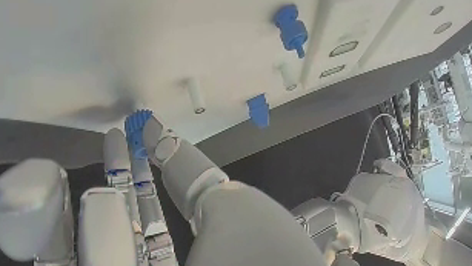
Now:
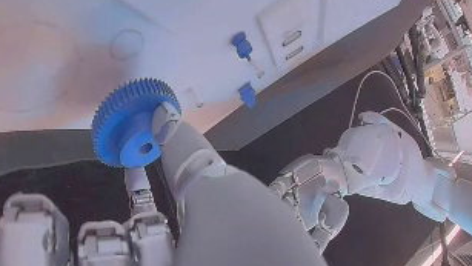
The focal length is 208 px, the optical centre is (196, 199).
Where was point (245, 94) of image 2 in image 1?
[255, 108]
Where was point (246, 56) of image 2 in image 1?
[297, 47]
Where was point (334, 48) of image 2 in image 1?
[363, 77]
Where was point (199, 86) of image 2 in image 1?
[205, 81]
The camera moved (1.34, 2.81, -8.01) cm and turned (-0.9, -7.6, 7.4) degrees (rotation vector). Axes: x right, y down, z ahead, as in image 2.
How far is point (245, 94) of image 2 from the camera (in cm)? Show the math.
Match in image 1: (255, 108)
Lens distortion: too large to triangulate
Estimated depth ~ 26.8 cm
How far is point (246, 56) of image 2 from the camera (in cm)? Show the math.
Match in image 1: (297, 47)
Lens distortion: too large to triangulate
Estimated depth ~ 16.6 cm
